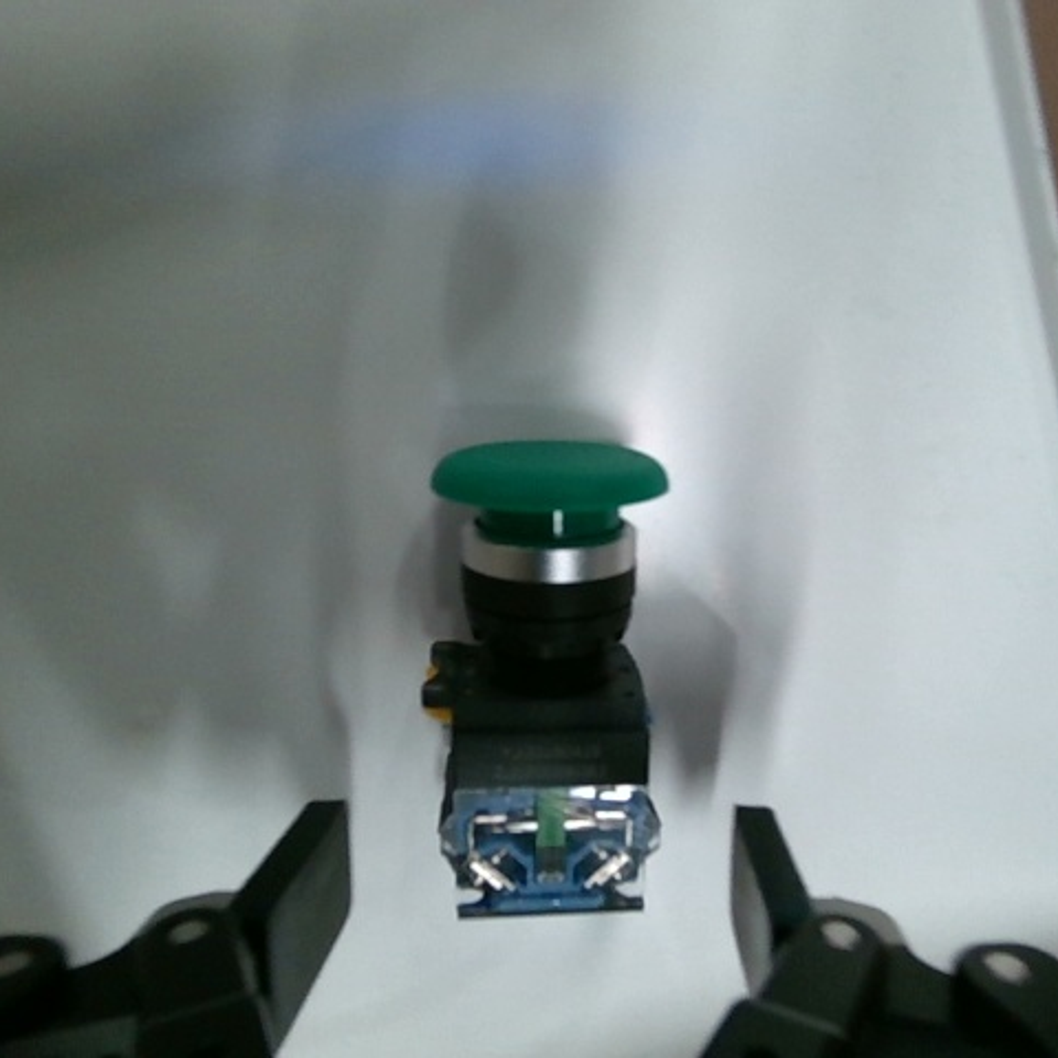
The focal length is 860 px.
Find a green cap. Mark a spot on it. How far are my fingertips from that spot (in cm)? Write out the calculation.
Where the fingertips would meet: at (546, 842), depth ≈ 16.4 cm
Green cap: at (545, 494), depth ≈ 13.9 cm
Forward = object depth - fingertip depth = 13.9 - 16.4 = -2.5 cm
Right of the fingertips ≈ 0.2 cm
Down from the fingertips ≈ -6.6 cm
Distance = sqrt(forward^2 + right^2 + down^2) = sqrt((-2.5)^2 + 0.2^2 + (-6.6)^2) = 7.1 cm
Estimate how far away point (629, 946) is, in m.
0.19
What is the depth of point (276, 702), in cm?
16.5
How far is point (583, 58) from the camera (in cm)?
15.3
